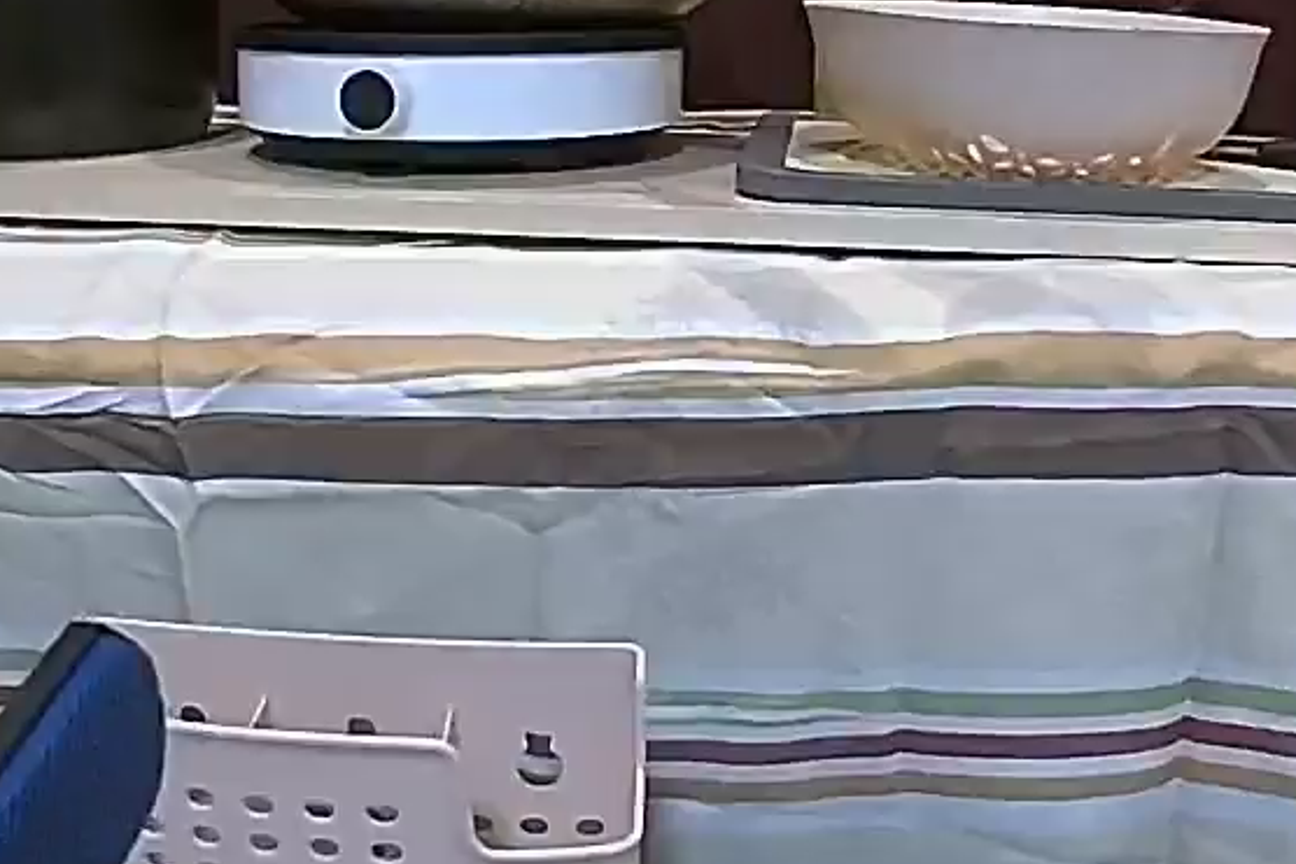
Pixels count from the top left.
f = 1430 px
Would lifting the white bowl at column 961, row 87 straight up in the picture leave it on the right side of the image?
Yes
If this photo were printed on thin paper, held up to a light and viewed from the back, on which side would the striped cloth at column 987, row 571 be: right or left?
Left
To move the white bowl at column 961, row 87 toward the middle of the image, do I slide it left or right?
Left
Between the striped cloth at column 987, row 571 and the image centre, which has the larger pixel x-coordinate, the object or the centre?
The object
